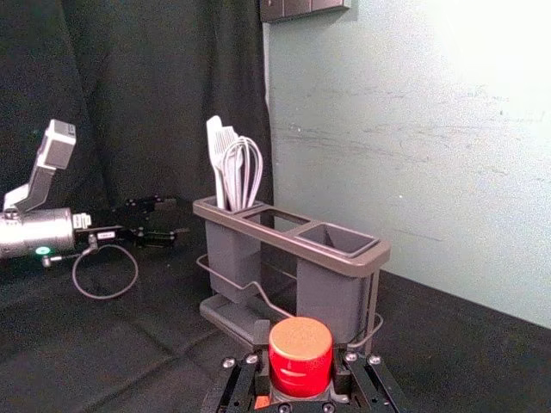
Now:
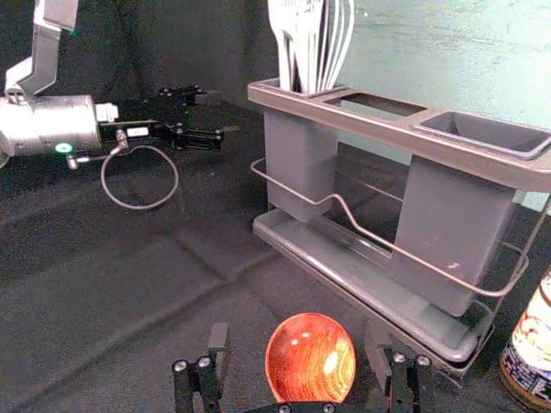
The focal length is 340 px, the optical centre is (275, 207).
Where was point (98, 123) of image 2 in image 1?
[74, 230]
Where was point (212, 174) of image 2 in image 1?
[168, 266]
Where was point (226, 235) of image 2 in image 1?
[177, 318]
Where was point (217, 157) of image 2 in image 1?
[172, 251]
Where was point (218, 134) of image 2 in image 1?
[172, 235]
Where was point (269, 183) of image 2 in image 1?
[210, 274]
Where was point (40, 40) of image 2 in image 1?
[39, 175]
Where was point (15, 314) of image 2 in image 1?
out of view
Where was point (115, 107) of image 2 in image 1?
[89, 217]
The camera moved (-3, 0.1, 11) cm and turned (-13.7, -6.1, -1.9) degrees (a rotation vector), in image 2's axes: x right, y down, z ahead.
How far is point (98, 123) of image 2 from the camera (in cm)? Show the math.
Same point in image 1: (74, 230)
Lens distortion: small
Corrected for the turn = (74, 230) rotated by (13.7, 6.1, 1.9) degrees = (118, 143)
Disparity in x = 118 - 98 = 20 px
Pixels from centre = 118 - 275 = -157 px
Depth = (focal length · move right - pixels from centre · move ahead) / disparity = (340 · (-3) - (-157) · 11) / 20 = (-1020 - (-1727)) / 20 = 707 / 20 = 35.4 cm
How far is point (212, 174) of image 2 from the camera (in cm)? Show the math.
Same point in image 1: (168, 266)
Lens distortion: small
Corrected for the turn = (168, 266) rotated by (13.7, 6.1, 1.9) degrees = (207, 181)
Disparity in y = 181 - 174 = 7 px, too small to triangulate
Estimated depth ≈ 50.6 cm
